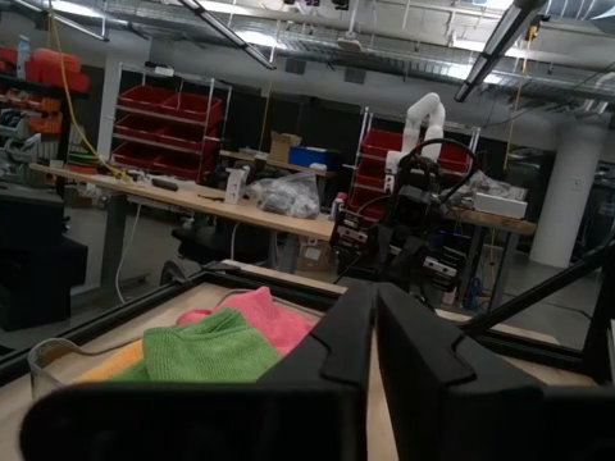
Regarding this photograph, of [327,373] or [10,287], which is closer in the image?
[327,373]

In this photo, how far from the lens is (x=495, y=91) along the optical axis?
16.404 ft

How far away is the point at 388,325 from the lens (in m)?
0.088

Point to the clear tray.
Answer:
[69, 346]

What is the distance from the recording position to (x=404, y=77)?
16.726ft

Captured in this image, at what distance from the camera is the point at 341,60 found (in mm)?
5141

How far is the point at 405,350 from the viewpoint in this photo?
0.250ft

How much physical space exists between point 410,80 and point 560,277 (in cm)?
490.7

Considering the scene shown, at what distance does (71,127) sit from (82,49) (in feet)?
9.303

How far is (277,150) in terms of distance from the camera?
463.9 centimetres

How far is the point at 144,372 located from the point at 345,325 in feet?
0.873

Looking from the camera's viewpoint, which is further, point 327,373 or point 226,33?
point 226,33

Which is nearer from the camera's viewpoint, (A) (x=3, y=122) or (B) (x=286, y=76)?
(A) (x=3, y=122)

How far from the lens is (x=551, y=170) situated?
16.044ft

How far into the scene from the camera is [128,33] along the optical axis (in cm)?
524.0

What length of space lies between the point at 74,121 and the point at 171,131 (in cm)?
205.7

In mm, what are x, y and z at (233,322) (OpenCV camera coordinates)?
(-62, 79, 362)

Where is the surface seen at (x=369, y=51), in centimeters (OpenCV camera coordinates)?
(74.4, -211.9, 487.7)
